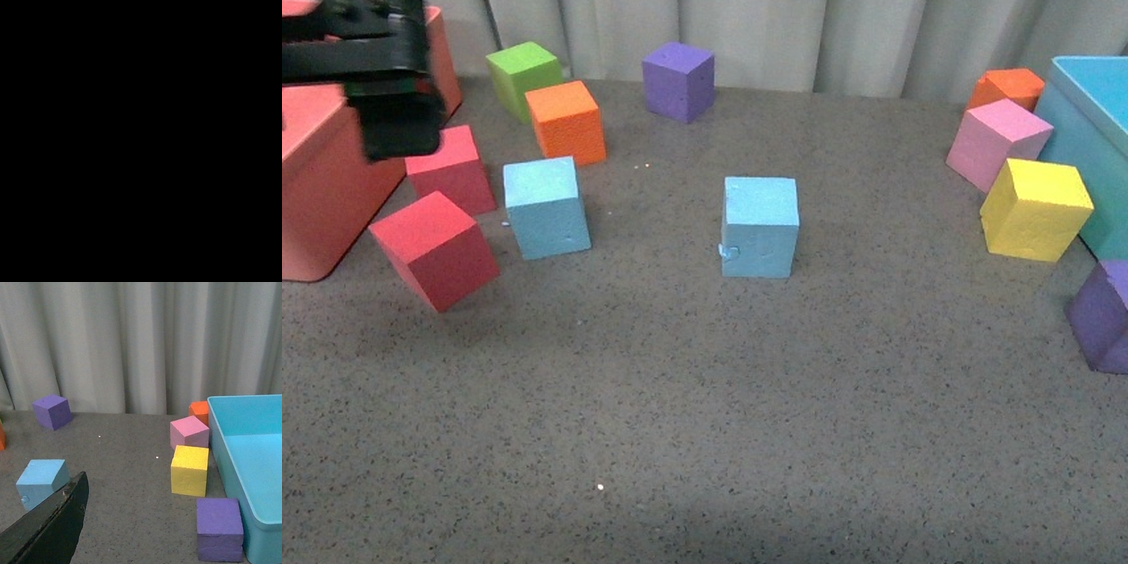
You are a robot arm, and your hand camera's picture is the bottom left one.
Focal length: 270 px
Prompt: Fingertips to the nicked block at (41, 479), what's the distance, in millimeters? Roughly is fine.
Response: 372 millimetres away.

